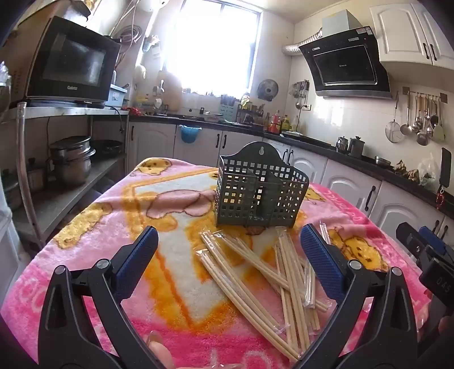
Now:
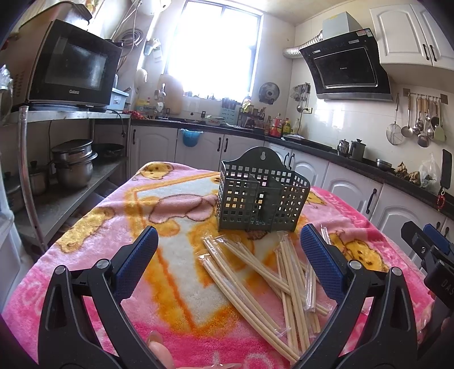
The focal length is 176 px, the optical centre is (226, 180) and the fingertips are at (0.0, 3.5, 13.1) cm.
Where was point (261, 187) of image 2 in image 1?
[259, 182]
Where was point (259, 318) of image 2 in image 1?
[257, 315]
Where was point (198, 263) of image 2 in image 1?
[196, 258]
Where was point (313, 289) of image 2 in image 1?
[312, 286]
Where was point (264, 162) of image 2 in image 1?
[263, 157]
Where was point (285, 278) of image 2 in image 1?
[284, 274]
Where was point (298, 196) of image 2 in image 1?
[297, 191]
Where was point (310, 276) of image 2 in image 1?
[309, 272]
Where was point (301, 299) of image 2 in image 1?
[300, 295]
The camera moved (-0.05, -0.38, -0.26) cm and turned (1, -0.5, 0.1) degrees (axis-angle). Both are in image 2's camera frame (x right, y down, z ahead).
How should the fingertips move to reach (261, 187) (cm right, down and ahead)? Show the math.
Same point in image 1: (259, 182)
Lens distortion: small
Corrected for the turn = (259, 182) rotated by (-1, 0.5, -0.1) degrees = (261, 185)
Shift in y = 185 - 187 = -2 px, too small to triangulate
Estimated depth: about 31.3 cm
Right of the camera = (x - centre x) * depth / focal length = (261 - 226) * 31.3 / 176 = 6.2 cm
Down from the camera = (y - centre y) * depth / focal length = (187 - 180) * 31.3 / 176 = 1.2 cm
From the fingertips = (right, down, depth) - fingertips = (6.2, 1.2, 31.3) - (0.0, 3.5, 13.1) = (6.2, -2.3, 18.2) cm
Between the fingers? no
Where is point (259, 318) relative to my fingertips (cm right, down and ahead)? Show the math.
Same point in image 1: (257, 315)
Lens distortion: too large to triangulate
Estimated depth: about 14.9 cm
Right of the camera: about 3.7 cm
Down from the camera: about 15.5 cm
From the fingertips = (right, down, depth) - fingertips = (3.7, 15.5, 14.9) - (0.0, 3.5, 13.1) = (3.7, 12.0, 1.8) cm
Between the fingers? no
